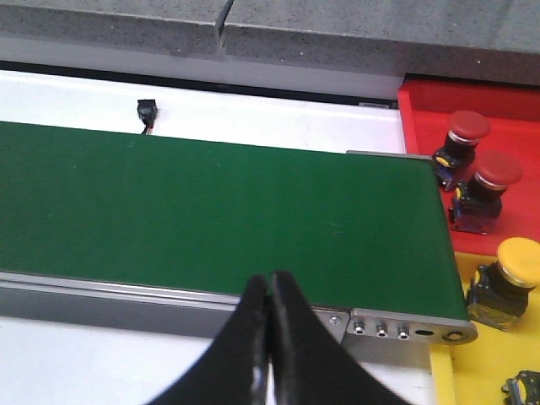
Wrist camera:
I want to know how far the green conveyor belt at x=99, y=206 is from the red tray at x=428, y=101. Use m. No need to be exact. Return JSON.
=> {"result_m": 0.40}
Quick check: width of the red button at x=469, y=126, in m? No need to be exact. Return JSON.
=> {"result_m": 0.03}
Please compare the green conveyor belt and the red tray at x=428, y=101 and say which is nearer to the camera. Return JSON.
=> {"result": "green conveyor belt"}
Q: distance between the yellow tray at x=471, y=371 and the red button at x=469, y=126, in m? No need to be exact. Return JSON.
=> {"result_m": 0.21}
